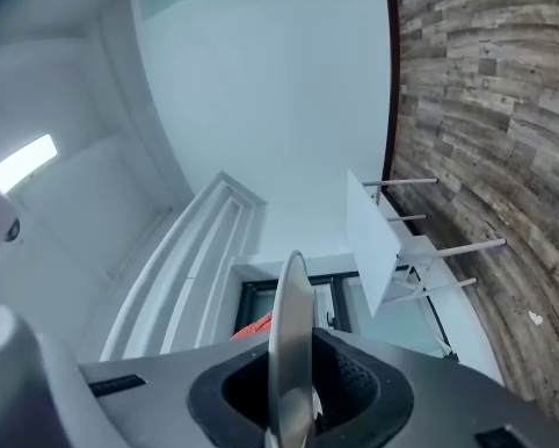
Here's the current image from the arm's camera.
The point at (x=369, y=286) appears at a camera distance of 0.89 meters.
The point at (x=347, y=150) appears at a camera distance of 1.75 meters.
The point at (x=312, y=246) appears at a camera distance of 1.47 meters.
The point at (x=273, y=96) appears at a camera distance of 1.51 meters.
The point at (x=438, y=142) appears at a camera distance of 0.94 meters.
The point at (x=413, y=339) appears at a camera distance of 0.92 meters.
The distance from the camera to the point at (x=168, y=201) is 2.41 meters.
distance from the point at (x=369, y=286) to the point at (x=273, y=96) is roughly 1.78 meters
